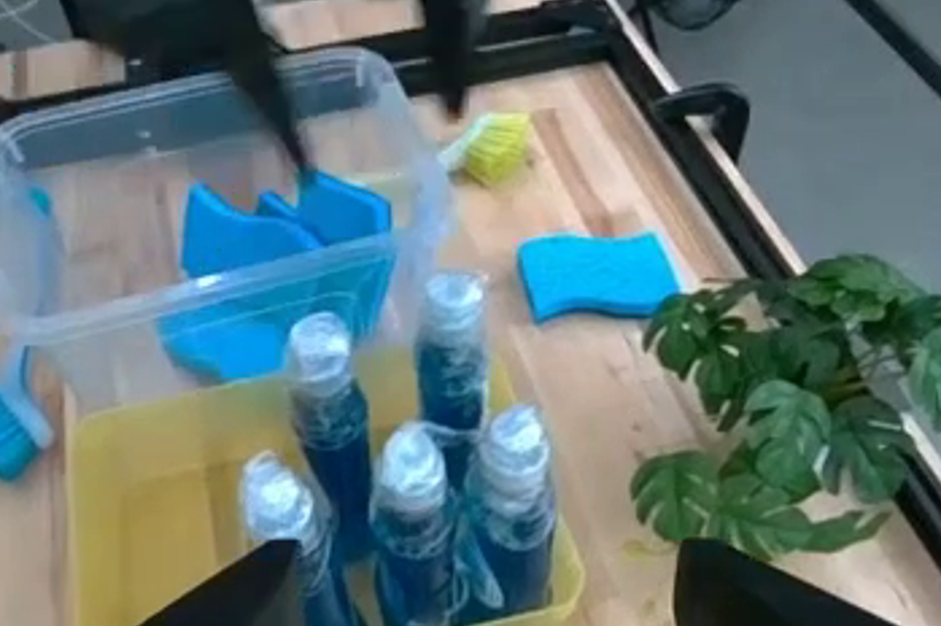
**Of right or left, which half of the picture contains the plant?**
Right

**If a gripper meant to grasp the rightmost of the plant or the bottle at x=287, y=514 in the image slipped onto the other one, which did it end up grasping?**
The bottle

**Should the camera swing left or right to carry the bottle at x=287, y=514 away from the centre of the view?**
Right

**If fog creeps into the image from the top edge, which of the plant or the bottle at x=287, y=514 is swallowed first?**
The plant

